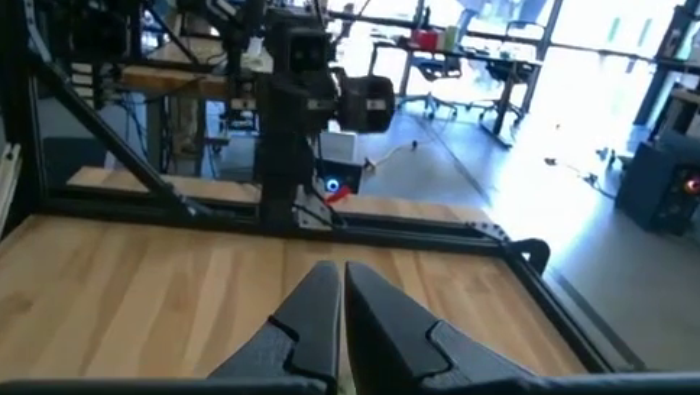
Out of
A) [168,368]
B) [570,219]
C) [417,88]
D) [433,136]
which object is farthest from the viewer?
[417,88]

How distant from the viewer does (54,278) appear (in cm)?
52.8

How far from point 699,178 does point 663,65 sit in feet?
3.686

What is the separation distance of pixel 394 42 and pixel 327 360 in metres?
4.563

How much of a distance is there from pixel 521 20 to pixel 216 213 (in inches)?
179.92

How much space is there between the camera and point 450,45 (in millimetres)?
4357

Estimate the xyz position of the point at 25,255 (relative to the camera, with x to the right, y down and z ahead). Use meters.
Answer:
(-0.413, 0.074, 0.559)

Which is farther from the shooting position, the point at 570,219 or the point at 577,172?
the point at 577,172

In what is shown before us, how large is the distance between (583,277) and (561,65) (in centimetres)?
286.6

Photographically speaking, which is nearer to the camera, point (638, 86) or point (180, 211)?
point (180, 211)

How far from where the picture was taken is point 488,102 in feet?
15.739

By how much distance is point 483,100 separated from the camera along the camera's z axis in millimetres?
4794

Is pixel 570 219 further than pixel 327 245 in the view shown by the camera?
Yes

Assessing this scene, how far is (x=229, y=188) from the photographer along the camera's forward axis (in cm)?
82.9

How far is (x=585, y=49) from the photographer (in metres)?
4.602

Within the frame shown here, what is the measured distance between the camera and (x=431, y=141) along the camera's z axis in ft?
14.104

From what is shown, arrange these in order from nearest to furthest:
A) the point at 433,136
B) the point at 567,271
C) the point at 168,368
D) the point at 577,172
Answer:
the point at 168,368 < the point at 567,271 < the point at 577,172 < the point at 433,136

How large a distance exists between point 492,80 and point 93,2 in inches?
152.48

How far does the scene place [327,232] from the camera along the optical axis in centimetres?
71.9

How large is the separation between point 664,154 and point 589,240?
0.760 metres

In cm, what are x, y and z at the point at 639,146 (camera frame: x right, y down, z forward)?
(187.5, -32.7, 324.9)

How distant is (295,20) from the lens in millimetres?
540

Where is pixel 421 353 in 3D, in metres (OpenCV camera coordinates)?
(0.010, 0.022, 0.066)
